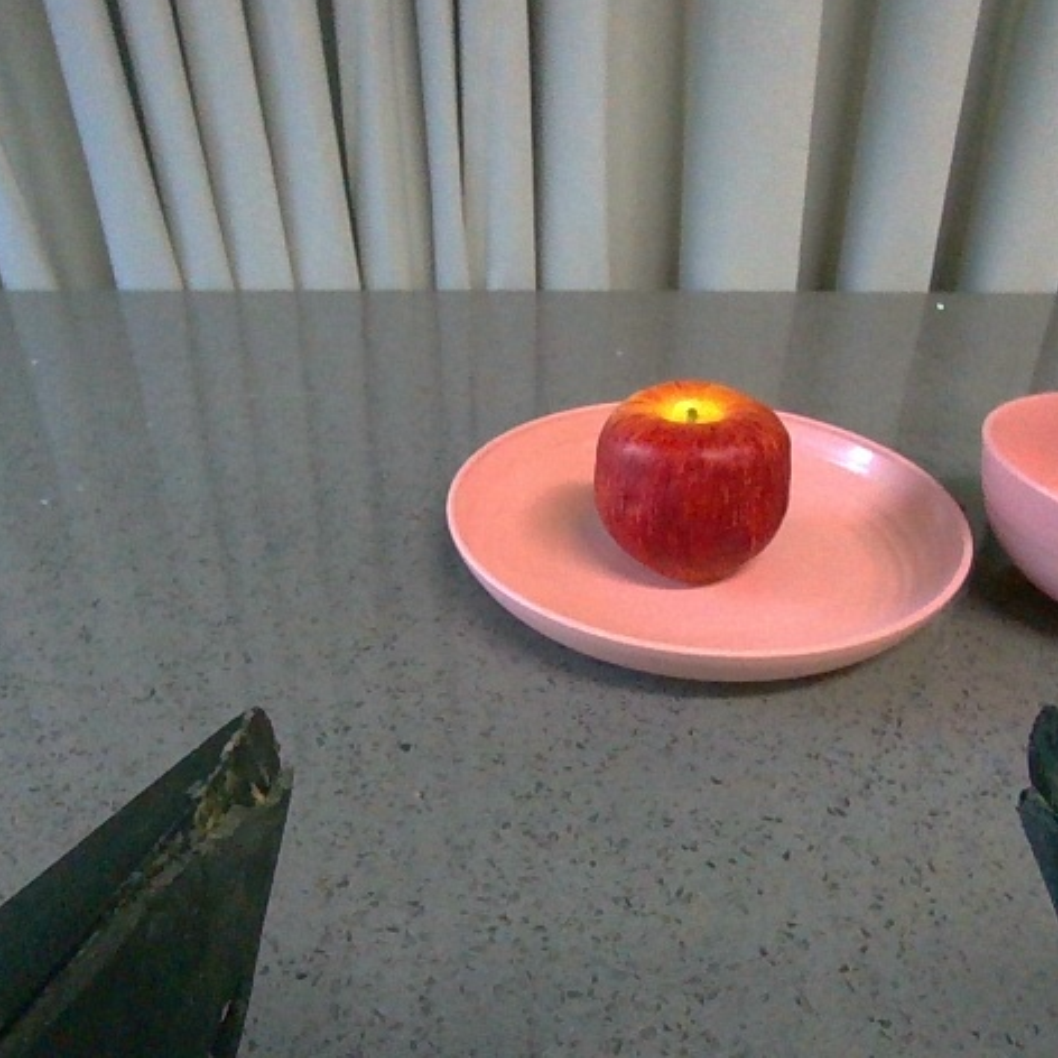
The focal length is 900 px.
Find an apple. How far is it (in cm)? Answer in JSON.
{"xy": [695, 453], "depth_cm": 29.7}
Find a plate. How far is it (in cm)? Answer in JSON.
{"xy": [868, 554], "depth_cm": 34.9}
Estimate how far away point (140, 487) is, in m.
0.41
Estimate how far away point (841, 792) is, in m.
0.25
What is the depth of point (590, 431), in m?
0.42
